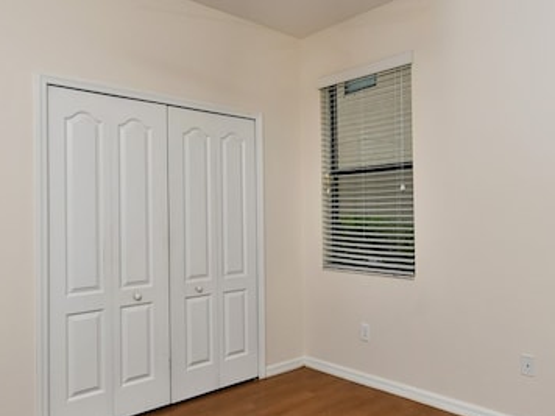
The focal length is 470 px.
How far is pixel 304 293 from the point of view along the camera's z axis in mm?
4043

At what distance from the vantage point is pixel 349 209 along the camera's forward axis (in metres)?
3.72

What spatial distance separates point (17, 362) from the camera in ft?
8.67

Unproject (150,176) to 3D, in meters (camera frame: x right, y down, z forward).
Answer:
(-0.84, -0.21, 3.16)

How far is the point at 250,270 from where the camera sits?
3.71 m

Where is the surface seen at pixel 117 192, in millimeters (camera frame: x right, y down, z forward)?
(-1002, -98, 3017)

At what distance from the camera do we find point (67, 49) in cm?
285

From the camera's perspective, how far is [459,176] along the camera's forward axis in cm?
296

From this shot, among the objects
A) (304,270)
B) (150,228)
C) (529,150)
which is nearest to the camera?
(529,150)

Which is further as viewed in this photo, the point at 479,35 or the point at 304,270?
the point at 304,270

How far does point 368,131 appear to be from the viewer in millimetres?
3580

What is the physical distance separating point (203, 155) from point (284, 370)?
188cm

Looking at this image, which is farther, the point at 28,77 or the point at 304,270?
the point at 304,270

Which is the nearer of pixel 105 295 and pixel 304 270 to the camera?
pixel 105 295

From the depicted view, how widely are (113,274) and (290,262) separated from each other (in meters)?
1.52

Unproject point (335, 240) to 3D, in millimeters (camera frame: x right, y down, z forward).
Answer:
(490, 271, 3832)

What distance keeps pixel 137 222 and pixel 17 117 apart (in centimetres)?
90

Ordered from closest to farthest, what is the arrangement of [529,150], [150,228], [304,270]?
[529,150], [150,228], [304,270]

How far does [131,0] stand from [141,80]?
513 mm

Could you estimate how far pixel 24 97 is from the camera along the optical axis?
2.70 metres

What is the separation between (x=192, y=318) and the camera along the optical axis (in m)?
3.36

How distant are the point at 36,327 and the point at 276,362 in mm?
1863

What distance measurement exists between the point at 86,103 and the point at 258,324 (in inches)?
79.9
